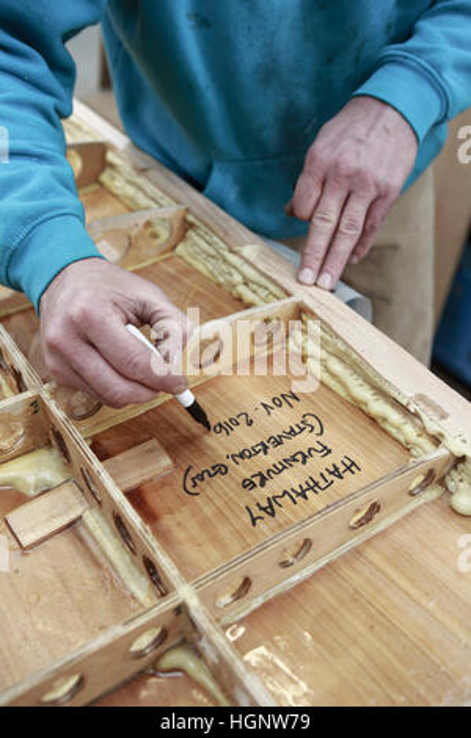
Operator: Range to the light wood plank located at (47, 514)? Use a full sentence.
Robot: The camera sees the light wood plank located at (47, 514) at a depth of 759 mm.
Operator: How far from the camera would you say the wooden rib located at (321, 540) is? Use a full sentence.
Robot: The wooden rib located at (321, 540) appears at a camera distance of 722 mm.
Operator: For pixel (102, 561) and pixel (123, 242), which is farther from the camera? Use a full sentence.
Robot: In this photo, of pixel (102, 561) and pixel (123, 242), the more distant one is pixel (123, 242).
